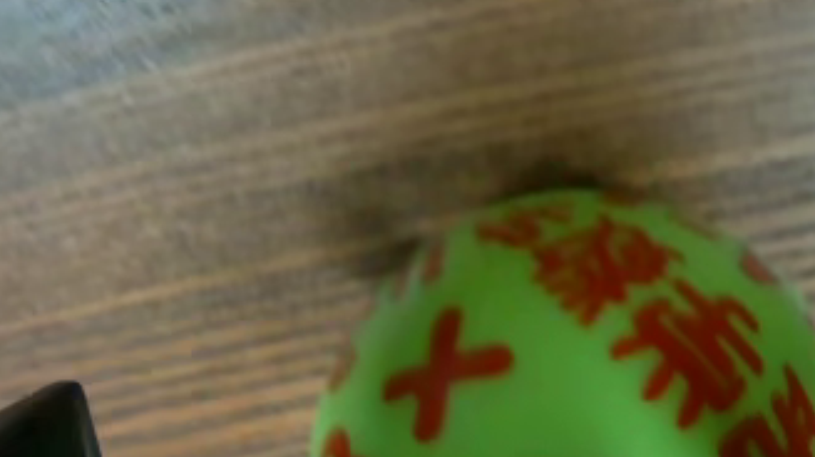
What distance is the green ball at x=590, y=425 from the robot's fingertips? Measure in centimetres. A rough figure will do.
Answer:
It's 3 cm.
